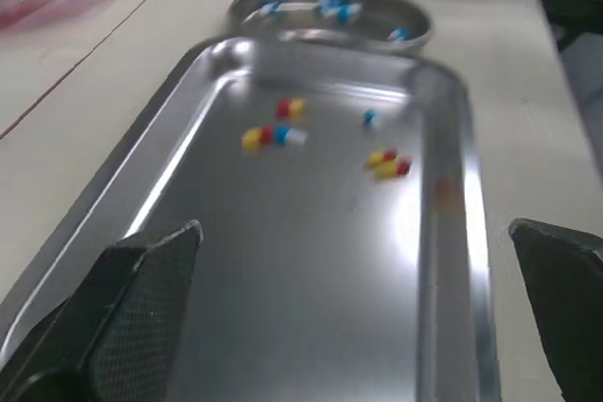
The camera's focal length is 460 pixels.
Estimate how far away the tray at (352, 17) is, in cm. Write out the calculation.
Physical size ≈ 17.9 cm
Opposite edges: (232, 3), (432, 27)
Size in the image = √((432 − 232)² + (27 − 3)²) = 201 px
Depth = focal length × physical size ÷ size in the image = 460 × 17.9 ÷ 201 = 41.0 cm
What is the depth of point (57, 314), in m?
0.068
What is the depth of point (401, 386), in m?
0.197
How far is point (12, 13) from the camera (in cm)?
37.4
